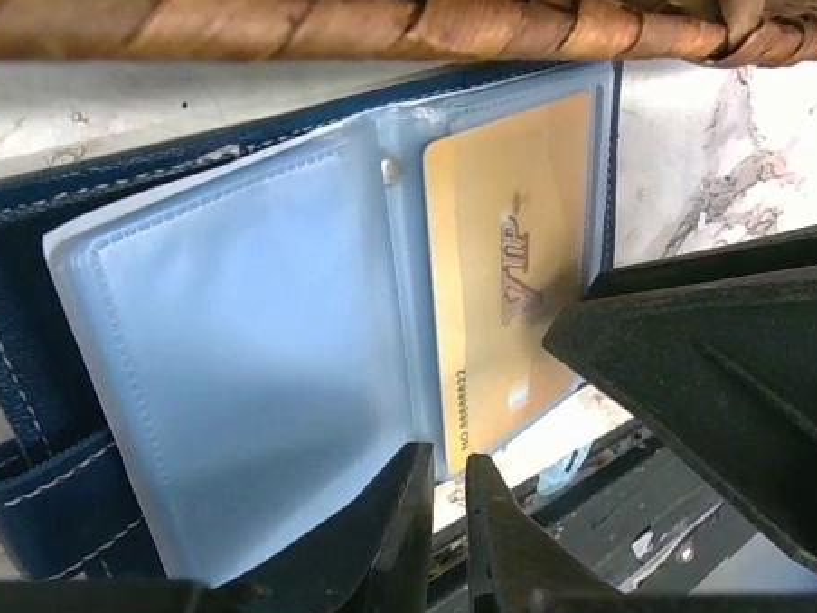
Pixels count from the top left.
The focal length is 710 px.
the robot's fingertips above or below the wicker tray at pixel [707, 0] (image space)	below
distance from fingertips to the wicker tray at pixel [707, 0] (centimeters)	9.8
